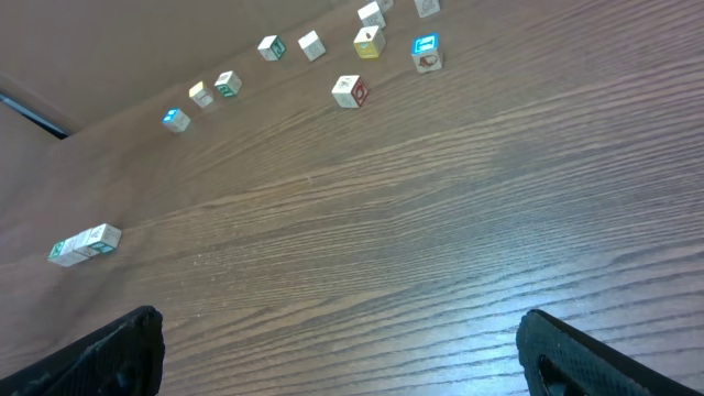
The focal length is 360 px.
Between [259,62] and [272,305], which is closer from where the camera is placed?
[272,305]

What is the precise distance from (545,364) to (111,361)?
96 millimetres

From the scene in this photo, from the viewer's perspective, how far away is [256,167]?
0.49 metres

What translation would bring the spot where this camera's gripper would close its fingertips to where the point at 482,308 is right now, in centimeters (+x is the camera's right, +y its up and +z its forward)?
(10.2, -5.0, 17.6)

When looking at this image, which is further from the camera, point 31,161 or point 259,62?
point 31,161

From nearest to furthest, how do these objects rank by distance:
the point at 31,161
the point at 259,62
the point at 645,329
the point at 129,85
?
the point at 645,329 → the point at 259,62 → the point at 129,85 → the point at 31,161

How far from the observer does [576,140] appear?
30.7cm

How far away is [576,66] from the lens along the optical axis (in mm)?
346

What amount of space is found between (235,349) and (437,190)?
0.25m

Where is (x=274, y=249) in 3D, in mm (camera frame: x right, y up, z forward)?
(-83, -59, 397)

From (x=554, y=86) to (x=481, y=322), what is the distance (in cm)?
24.0

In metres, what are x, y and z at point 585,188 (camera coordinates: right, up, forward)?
(0.189, 0.006, 0.282)

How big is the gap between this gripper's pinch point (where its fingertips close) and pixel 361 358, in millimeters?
221

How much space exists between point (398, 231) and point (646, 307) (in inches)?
7.33

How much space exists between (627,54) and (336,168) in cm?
30.6

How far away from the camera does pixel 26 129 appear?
0.95 meters

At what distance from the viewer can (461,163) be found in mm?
346

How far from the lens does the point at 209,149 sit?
0.57 meters

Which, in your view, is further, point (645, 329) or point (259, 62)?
point (259, 62)

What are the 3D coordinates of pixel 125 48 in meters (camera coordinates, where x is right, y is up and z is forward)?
(-0.473, 0.313, 0.751)

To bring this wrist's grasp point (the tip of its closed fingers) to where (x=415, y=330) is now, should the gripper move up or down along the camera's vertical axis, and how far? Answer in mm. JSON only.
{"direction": "down", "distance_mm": 72}

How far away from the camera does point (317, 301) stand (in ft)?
1.11

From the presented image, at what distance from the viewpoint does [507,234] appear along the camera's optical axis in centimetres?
29.1

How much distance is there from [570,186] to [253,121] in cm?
43.8

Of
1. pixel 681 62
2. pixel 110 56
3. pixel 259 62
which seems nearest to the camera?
pixel 681 62

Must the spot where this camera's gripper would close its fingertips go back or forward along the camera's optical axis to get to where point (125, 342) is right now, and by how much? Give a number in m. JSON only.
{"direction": "back", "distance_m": 0.018}

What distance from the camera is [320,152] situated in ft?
1.47
